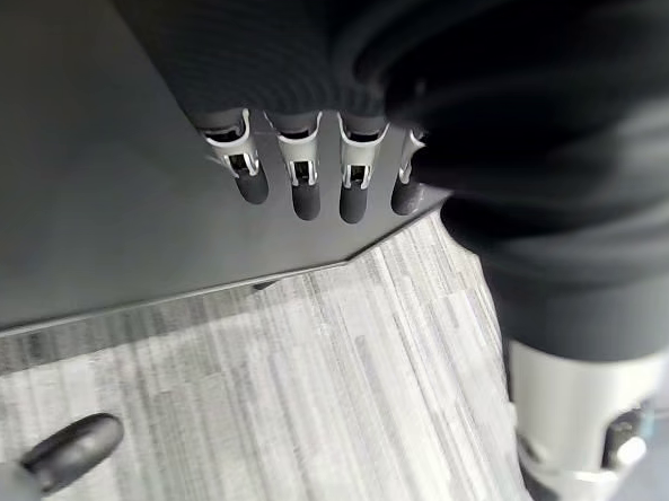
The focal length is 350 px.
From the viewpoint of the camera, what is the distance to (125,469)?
0.515 metres

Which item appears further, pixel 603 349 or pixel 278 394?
pixel 278 394

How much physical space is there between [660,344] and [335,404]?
0.718m

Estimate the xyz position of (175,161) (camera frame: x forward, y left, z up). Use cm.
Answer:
(18.6, 8.2, 4.5)

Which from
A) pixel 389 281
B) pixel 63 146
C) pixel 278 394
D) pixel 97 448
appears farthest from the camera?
pixel 389 281

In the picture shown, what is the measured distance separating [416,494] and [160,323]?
63.7 cm

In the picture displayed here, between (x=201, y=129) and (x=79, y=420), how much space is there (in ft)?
1.943

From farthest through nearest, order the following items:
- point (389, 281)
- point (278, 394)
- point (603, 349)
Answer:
point (389, 281), point (278, 394), point (603, 349)

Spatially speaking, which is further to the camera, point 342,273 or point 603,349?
point 342,273

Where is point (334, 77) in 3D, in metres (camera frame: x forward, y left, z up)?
(0.069, 0.000, 0.033)

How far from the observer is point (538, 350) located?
7.4cm

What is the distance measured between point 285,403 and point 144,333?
28.1cm

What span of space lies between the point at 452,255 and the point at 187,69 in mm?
1029

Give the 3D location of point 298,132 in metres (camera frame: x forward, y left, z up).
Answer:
(0.128, 0.013, 0.042)

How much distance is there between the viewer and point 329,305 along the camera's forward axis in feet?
2.573

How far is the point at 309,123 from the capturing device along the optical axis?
0.123 metres

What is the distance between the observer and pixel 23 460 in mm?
459

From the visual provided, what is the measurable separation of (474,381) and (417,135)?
987 millimetres

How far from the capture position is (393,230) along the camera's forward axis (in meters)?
0.446

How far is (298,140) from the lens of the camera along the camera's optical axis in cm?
13.3

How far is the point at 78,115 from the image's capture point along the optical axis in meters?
0.142

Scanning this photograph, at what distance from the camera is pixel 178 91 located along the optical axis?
0.077 meters

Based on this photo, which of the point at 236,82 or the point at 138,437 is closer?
the point at 236,82
